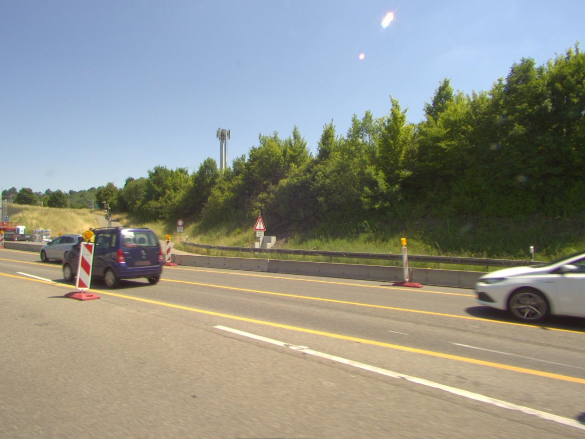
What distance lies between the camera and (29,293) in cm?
840

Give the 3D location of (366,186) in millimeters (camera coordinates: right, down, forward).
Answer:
(5578, -2430, 27512)

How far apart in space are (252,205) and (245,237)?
26.5 ft

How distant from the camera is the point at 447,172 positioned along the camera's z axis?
2462 cm

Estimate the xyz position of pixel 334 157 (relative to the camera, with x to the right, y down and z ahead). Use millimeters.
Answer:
(3460, -4917, 30212)

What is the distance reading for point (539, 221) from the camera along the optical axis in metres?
20.2

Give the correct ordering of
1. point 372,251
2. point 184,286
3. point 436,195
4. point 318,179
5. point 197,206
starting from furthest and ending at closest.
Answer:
point 197,206, point 318,179, point 436,195, point 372,251, point 184,286

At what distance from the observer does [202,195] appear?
5820 cm

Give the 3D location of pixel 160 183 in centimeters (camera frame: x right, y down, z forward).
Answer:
(-2851, -755, 7594)

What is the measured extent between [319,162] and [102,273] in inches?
955

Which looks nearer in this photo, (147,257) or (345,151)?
(147,257)

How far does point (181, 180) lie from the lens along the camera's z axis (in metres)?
75.1

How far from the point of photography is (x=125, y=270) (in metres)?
9.33

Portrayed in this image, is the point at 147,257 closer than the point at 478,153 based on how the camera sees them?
Yes

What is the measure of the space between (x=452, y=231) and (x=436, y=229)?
0.98 m

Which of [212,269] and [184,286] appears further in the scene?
[212,269]

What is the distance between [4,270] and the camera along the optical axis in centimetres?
1330

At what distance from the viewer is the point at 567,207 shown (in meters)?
19.9

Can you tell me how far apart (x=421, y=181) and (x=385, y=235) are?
5.48 metres

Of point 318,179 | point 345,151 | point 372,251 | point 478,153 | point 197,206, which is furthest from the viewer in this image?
point 197,206

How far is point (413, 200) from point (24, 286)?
952 inches

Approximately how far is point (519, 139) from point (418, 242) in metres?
7.68

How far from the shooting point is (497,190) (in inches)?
879
